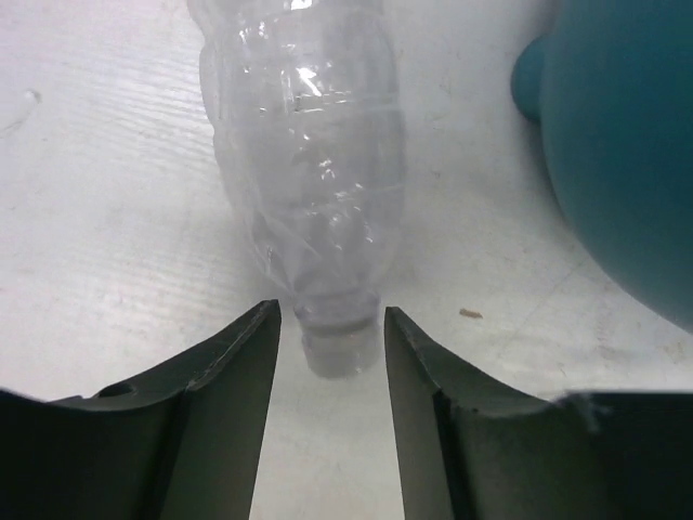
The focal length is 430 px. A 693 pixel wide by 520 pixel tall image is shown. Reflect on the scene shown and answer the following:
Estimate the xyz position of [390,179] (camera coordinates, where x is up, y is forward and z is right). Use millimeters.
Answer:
(35, 177, 19)

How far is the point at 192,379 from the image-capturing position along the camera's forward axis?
81mm

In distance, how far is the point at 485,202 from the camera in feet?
0.63

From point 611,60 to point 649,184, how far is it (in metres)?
0.04

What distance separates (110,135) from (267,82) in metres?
0.07

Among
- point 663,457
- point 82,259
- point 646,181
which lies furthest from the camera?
point 82,259

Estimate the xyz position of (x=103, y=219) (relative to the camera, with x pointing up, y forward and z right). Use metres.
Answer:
(0.018, 0.169, -0.097)

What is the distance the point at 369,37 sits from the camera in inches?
6.36

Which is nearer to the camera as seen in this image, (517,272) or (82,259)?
(82,259)

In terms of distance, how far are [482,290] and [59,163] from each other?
187 millimetres

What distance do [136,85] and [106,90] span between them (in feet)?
0.04

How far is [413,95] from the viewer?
174mm

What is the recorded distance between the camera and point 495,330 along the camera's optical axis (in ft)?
0.69

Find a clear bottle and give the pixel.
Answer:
[309,163]

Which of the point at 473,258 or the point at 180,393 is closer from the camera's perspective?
the point at 180,393

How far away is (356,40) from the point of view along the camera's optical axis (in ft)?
0.52

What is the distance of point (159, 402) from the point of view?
0.06 metres

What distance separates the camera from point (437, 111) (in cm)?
17.7
